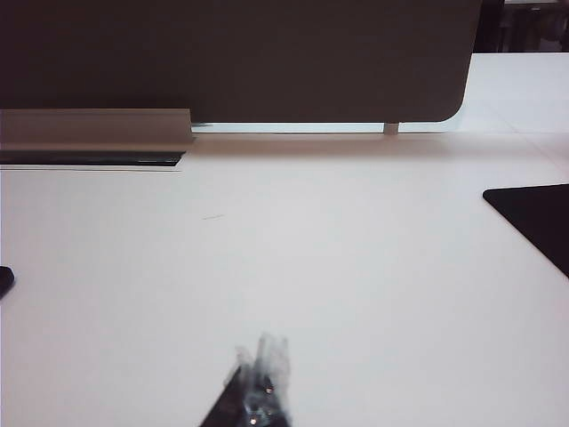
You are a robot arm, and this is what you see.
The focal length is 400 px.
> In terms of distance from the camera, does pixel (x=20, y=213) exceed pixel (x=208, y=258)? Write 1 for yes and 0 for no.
1
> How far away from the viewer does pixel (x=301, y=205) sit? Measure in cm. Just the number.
46.5
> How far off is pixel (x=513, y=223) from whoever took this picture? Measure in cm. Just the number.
41.8
